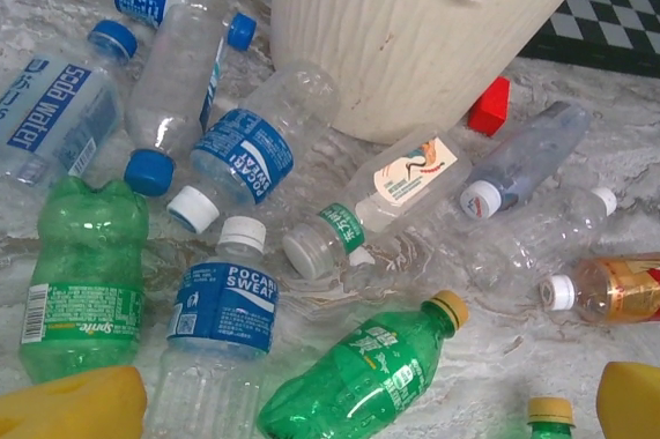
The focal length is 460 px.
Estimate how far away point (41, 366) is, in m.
0.244
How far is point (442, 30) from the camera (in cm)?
30.3
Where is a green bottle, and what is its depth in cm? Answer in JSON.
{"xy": [357, 399], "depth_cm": 26.8}
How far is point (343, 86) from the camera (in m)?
0.371
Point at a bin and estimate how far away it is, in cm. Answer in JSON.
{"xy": [392, 46], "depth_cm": 32.1}
